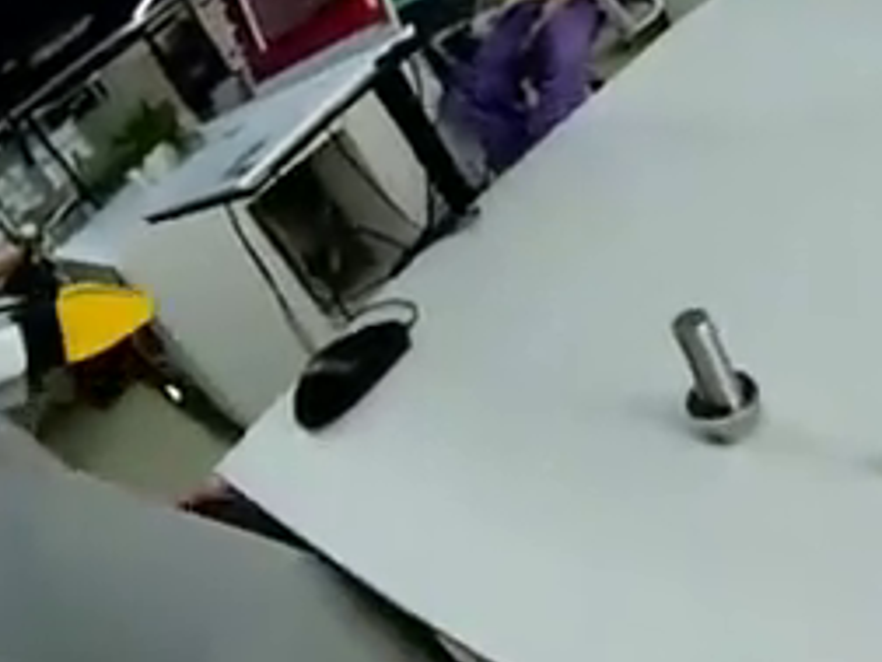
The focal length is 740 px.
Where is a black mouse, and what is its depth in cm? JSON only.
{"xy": [348, 369], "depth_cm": 55.8}
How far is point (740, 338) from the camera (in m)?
0.407
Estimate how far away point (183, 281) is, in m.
2.075
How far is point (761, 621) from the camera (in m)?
0.277
